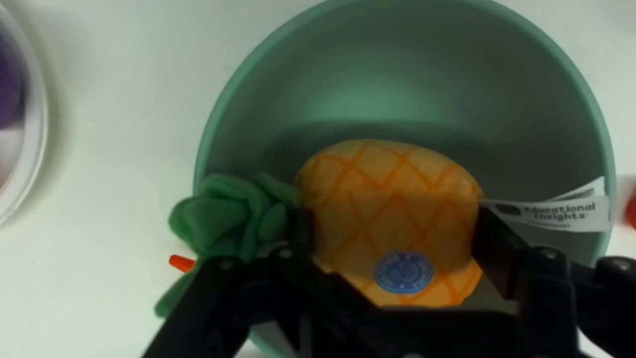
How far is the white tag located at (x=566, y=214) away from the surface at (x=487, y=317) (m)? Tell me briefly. That's roughly 0.080 m.
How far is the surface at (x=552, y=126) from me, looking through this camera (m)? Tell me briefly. 0.177 m from the camera.
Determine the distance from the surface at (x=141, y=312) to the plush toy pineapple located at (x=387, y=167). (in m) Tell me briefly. 0.195 m
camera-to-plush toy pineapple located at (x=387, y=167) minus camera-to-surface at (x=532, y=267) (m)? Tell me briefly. Around 0.042 m, I think.
